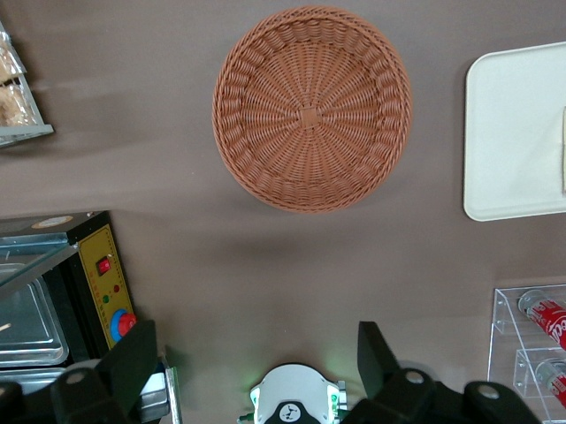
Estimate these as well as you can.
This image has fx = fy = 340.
Is the camera closer to the point at (552,317) than to the point at (6,276)?
Nope.

How far away does the point at (163,156) sit from the point where this was shot?
I'd estimate 59.2 cm.

i need the depth for the point at (435,309)
Roughly 65.5 cm.

Need the camera-distance difference: the point at (513,385) minus the point at (531,134).
by 15.3 cm

what depth is the point at (411,41) at
51.5 cm.

The point at (411,41) to the point at (552,317), how far?
The distance is about 50.7 cm.

